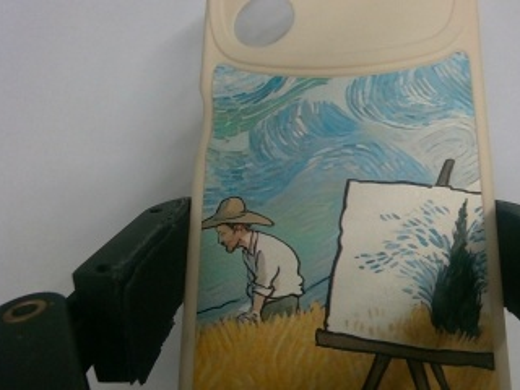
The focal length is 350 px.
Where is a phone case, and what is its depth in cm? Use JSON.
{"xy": [343, 298], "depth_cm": 7.5}
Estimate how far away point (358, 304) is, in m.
0.075
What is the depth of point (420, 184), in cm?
8.0
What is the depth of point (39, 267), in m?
0.134
